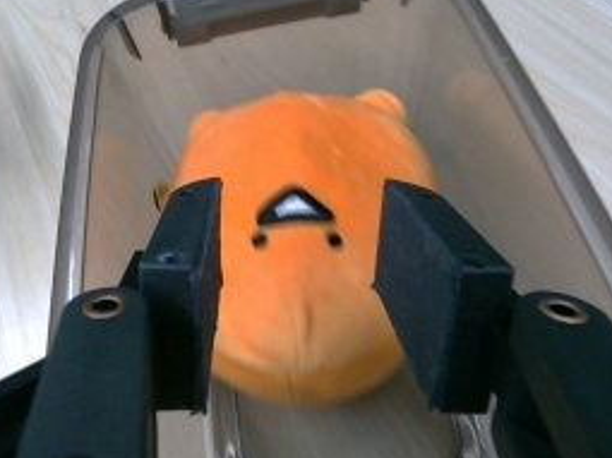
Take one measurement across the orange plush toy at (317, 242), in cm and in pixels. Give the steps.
Real size ≈ 12.7 cm
Edge pixels: (284, 91), (351, 395)
Size in the image = √((351 − 284)² + (395 − 91)²) = 311 px
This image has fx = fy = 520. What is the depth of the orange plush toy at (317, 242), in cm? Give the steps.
Depth = focal length × real size ÷ size in the image = 520 × 12.7 ÷ 311 = 21.2 cm
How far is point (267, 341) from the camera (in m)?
0.175
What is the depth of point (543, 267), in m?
0.174
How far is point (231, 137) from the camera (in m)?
0.216
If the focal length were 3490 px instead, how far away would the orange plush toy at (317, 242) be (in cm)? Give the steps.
Depth = focal length × real size ÷ size in the image = 3490 × 12.7 ÷ 311 = 142.5 cm
